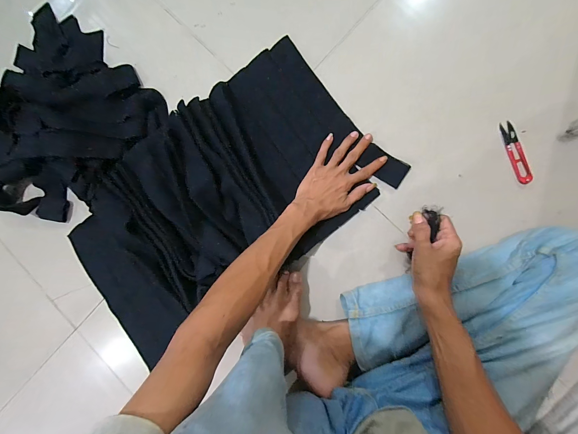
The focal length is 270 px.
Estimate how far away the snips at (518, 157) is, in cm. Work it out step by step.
Edges: (505, 122), (528, 183)
Actual size ~ 11.2 cm
Size in pixels = sqrt((528 - 505)**2 + (183 - 122)**2) = 65 px
Depth = focal length * actual size / size in pixels = 270 * 11.2 / 65 = 46.5 cm
